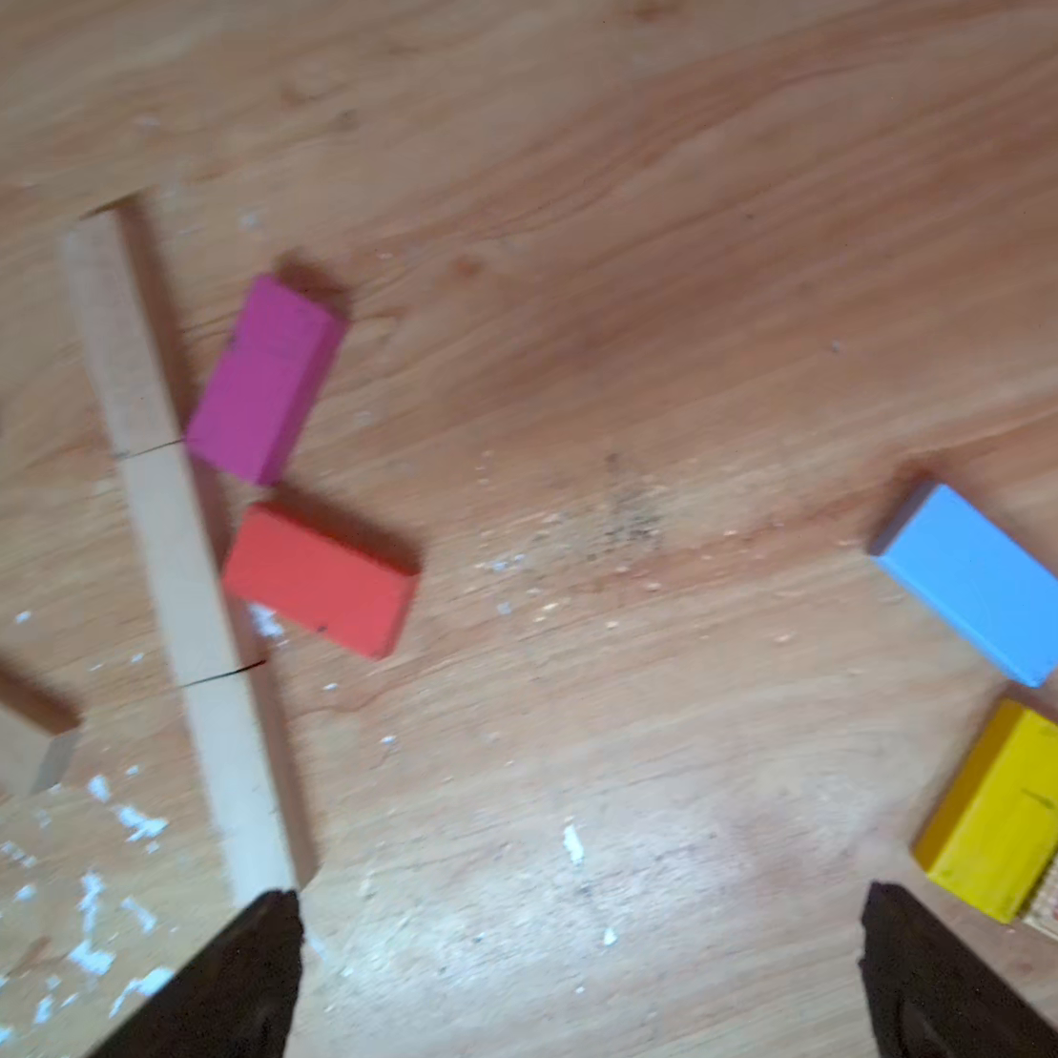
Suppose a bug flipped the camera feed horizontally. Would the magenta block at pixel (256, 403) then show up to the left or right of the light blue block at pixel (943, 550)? Right.
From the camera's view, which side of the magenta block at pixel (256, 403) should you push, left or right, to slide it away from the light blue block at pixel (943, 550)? Right.
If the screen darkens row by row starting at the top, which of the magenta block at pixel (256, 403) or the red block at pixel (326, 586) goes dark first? The magenta block.
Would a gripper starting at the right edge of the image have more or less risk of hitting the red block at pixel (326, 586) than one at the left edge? Less.
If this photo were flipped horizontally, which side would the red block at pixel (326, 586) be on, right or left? Right.
